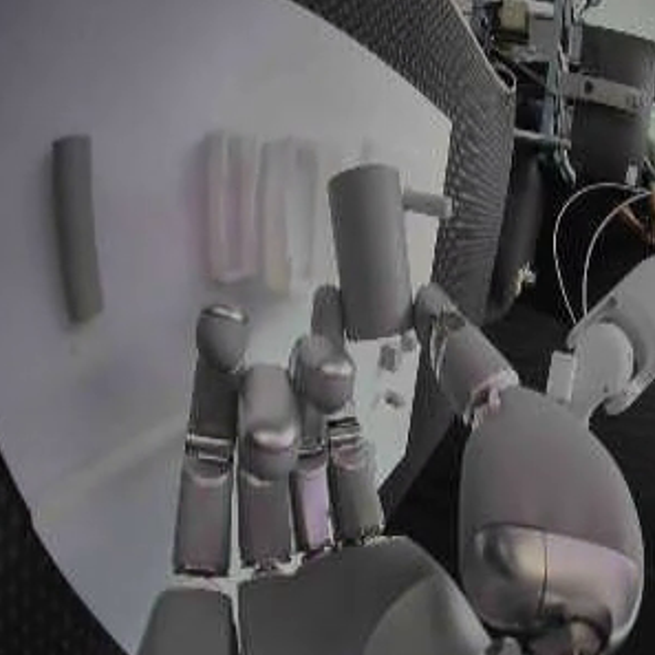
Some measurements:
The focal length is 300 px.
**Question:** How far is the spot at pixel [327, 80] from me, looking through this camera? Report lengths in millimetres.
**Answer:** 161 millimetres

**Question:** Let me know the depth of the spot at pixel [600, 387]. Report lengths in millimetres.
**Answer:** 225 millimetres

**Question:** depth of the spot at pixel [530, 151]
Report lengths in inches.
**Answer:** 38.2 inches

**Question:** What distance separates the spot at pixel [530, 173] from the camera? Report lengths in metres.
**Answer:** 1.008 metres

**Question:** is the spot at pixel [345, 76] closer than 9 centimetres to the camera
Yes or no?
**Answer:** no

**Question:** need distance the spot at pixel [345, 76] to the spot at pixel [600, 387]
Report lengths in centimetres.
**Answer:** 34.2 centimetres

